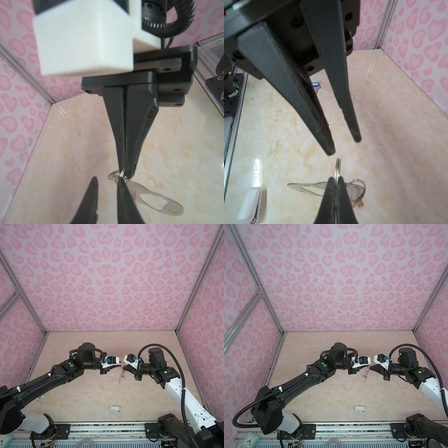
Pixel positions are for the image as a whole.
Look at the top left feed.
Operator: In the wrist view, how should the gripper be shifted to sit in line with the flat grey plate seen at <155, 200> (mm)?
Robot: Right: 116 mm and down: 211 mm.
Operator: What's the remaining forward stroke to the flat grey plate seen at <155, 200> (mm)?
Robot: 110 mm.
